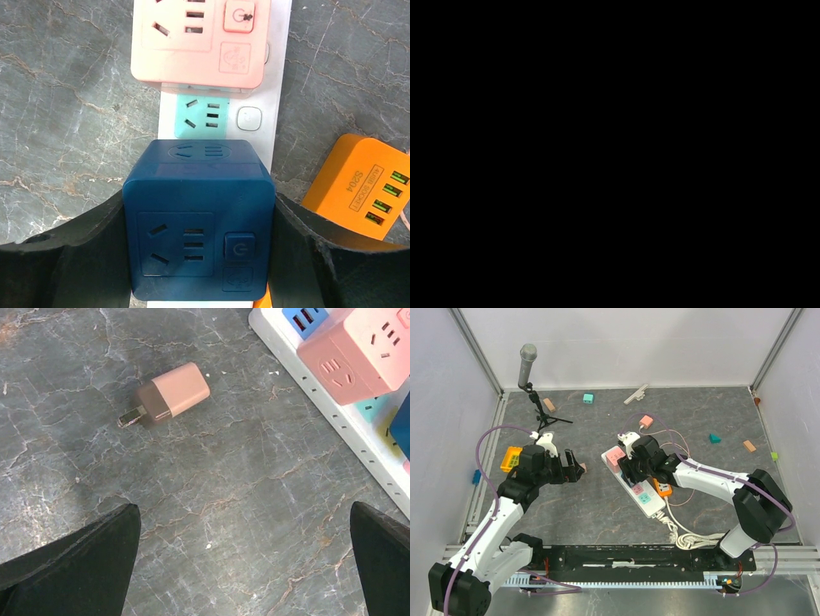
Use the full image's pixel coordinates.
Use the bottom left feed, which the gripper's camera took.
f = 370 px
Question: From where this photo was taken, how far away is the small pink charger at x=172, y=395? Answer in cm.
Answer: Estimated at 23.6 centimeters.

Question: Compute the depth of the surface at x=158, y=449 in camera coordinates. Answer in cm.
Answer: Roughly 27.5 centimeters.

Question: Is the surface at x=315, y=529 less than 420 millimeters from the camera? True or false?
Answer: true

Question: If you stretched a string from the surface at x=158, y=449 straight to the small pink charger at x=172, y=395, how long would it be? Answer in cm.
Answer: Close to 5.2 centimeters.

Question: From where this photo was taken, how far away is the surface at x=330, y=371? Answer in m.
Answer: It's about 0.256 meters away.

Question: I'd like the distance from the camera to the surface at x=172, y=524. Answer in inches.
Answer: That's 10.9 inches.

